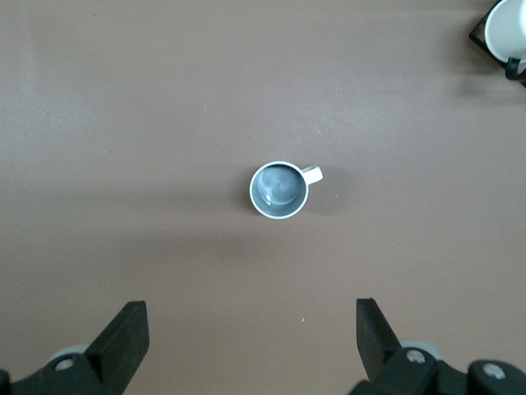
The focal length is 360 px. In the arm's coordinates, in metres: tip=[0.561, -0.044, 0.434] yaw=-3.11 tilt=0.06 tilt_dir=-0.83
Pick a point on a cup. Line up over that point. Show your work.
Cup: at (279, 184)
Where the gripper would land: (278, 194)
Error right in the image: about 0.004 m
Error up in the image: about 0.017 m
Image right, in the arm's axes = (cos(yaw), sin(yaw)) = (cos(-3.11), sin(-3.11)) = (-1.000, -0.032)
Image up, in the arm's axes = (-sin(yaw), cos(yaw)) = (0.032, -1.000)
Move = error right * image right + error up * image up = 0.004 * (-1.000, -0.032) + 0.017 * (0.032, -1.000) = (-0.003, -0.017) m
Target = tip + move = (0.561, -0.044) + (-0.003, -0.017) = (0.558, -0.061) m
Distance to move = sqrt((-0.003)^2 + (-0.017)^2) = 0.017 m
Lined up to begin with (within 0.02 m)? 0.017 < 0.02, so yes
